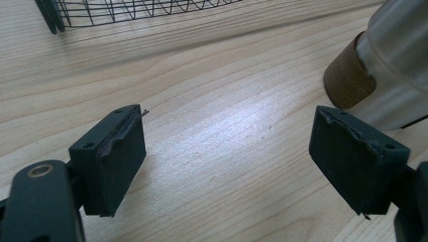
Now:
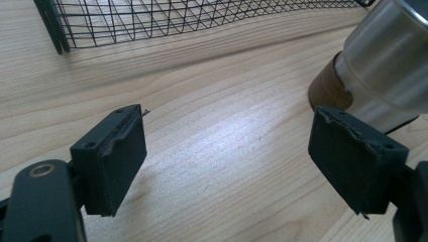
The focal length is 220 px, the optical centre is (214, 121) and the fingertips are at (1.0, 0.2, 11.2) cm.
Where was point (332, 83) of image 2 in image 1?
[352, 67]
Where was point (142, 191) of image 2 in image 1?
[142, 182]
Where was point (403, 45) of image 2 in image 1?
out of view
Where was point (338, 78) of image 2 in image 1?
[360, 61]
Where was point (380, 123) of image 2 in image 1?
[405, 112]
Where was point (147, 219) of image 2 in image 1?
[147, 212]
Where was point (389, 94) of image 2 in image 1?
[420, 78]
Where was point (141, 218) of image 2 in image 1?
[141, 211]
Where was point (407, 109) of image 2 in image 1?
out of view
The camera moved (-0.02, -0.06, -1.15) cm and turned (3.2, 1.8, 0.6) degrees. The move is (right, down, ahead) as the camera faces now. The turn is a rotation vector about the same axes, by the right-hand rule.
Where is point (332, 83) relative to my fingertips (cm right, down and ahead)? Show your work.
Same point in image 1: (352, 67)
Lens distortion: small
With the camera's turn undone = (352, 67) rotated by (-3.2, -1.8, -0.6) degrees = (340, 79)
Shift in x = 340 − 332 = 8 px, too small to triangulate
Depth ≈ 15.3 cm
Right of the camera = (x − centre x) × depth / focal length = (332 − 214) × 15.3 / 220 = 8.2 cm
Down from the camera = (y − centre y) × depth / focal length = (83 − 121) × 15.3 / 220 = -2.6 cm
From the fingertips = (right, down, depth) − fingertips = (8.2, -2.6, 15.3) − (1.0, 0.2, 11.2) = (7.2, -2.8, 4.1) cm
Is that point where the fingertips would close? no
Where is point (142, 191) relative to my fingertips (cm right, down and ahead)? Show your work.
Same point in image 1: (142, 182)
Lens distortion: small
With the camera's turn undone = (142, 182) rotated by (-3.2, -1.8, -0.6) degrees = (134, 197)
Shift in x = 134 − 142 = -8 px, too small to triangulate
Depth ≈ 11.7 cm
Right of the camera = (x − centre x) × depth / focal length = (142 − 214) × 11.7 / 220 = -3.8 cm
Down from the camera = (y − centre y) × depth / focal length = (191 − 121) × 11.7 / 220 = 3.7 cm
From the fingertips = (right, down, depth) − fingertips = (-3.8, 3.7, 11.7) − (1.0, 0.2, 11.2) = (-4.8, 3.5, 0.5) cm
Is that point where the fingertips would close? no
